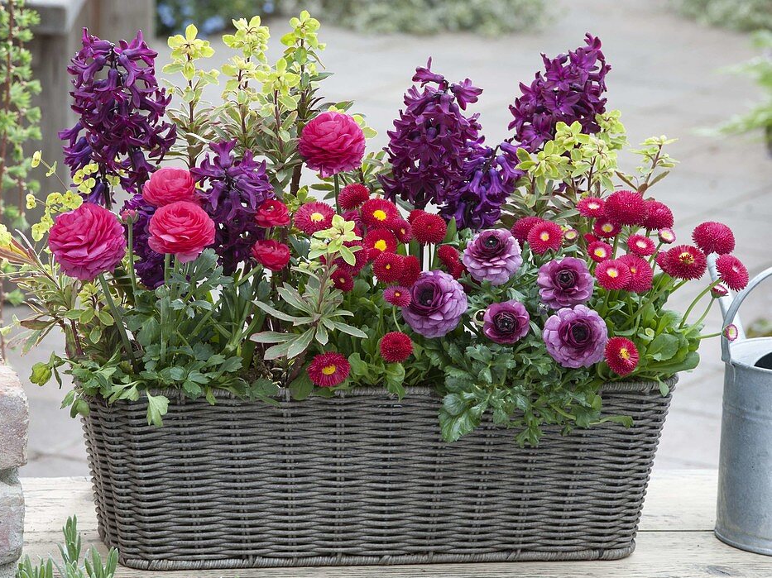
- gripper opening for the pink ranunculus flower at x=88, y=241: 7 centimetres.
- the wicker basket planter long side: 55 centimetres.
- depth of the wicker basket planter: 179 centimetres.
- the basket rim at x=408, y=392 size along longest axis: 60 centimetres.
